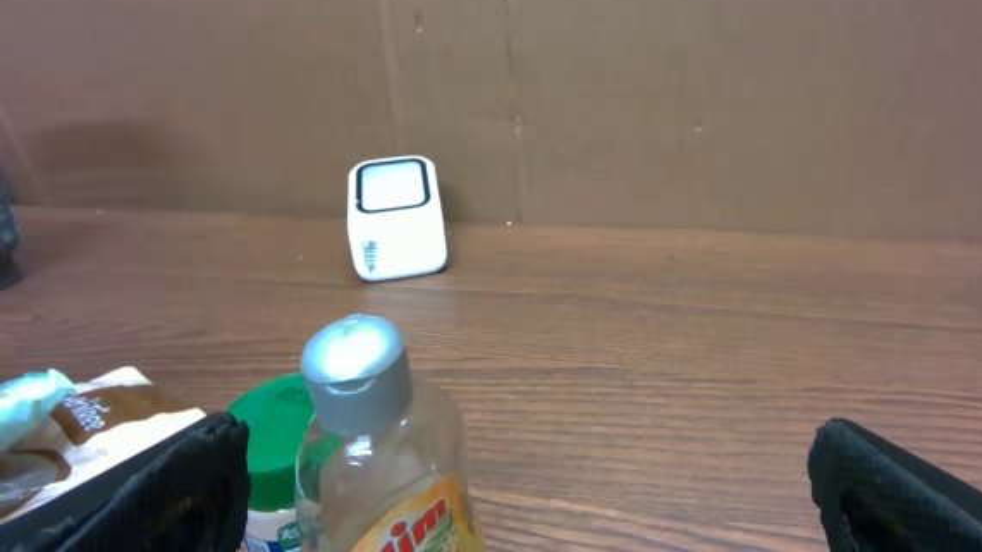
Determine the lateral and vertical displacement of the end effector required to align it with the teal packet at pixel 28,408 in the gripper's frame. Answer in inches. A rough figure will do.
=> 11 inches left; 6 inches down
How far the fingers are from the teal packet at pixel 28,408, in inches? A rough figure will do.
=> 14 inches
